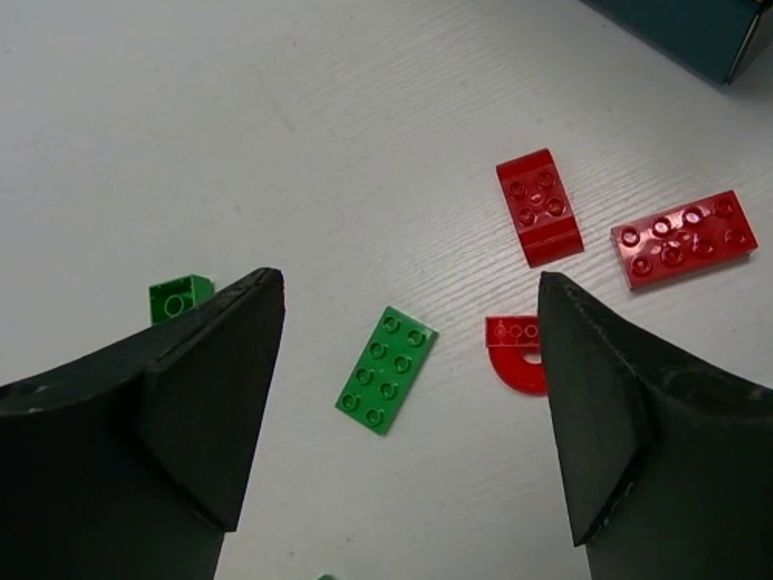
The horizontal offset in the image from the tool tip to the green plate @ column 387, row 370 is 0.7 inches left.
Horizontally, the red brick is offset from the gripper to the right.
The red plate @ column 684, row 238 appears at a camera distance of 12.0 inches.
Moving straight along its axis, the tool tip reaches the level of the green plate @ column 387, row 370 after 2.6 inches.
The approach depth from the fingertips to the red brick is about 5.1 inches.
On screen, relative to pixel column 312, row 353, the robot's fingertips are higher.
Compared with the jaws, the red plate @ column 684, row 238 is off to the right.
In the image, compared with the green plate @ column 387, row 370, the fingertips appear higher.
